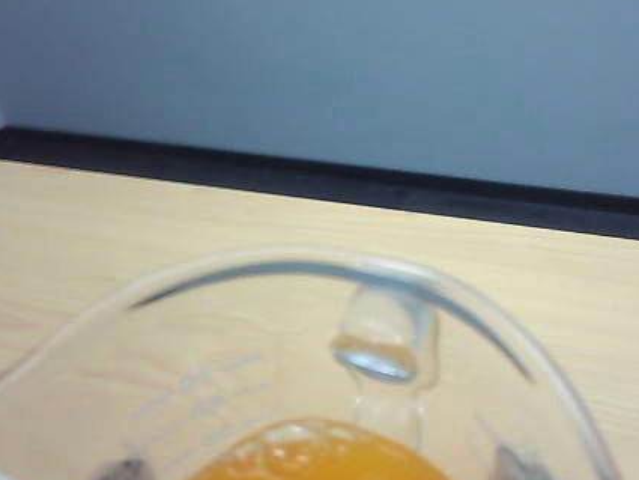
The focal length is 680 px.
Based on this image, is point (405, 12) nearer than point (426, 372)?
No

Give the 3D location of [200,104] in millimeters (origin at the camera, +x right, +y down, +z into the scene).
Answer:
(-335, -384, 1964)

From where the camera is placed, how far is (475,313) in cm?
45.3

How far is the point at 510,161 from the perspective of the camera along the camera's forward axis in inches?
68.37

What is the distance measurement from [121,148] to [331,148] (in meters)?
0.718

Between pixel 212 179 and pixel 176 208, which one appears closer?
pixel 176 208

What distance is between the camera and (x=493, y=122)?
167.2cm

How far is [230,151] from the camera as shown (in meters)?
2.053

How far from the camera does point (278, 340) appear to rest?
0.453 metres

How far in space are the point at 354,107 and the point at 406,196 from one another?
0.986 ft

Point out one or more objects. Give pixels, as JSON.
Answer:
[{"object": "small clear glass measuring cup", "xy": [397, 340]}]

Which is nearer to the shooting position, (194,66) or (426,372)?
(426,372)

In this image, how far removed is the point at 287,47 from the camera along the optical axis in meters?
1.722

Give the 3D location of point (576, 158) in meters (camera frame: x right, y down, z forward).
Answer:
(0.649, -0.204, 1.668)

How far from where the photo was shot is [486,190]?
1.823 metres

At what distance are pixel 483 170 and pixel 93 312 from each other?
142.4cm

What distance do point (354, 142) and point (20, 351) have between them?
144.3 centimetres

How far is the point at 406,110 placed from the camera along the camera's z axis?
5.677ft
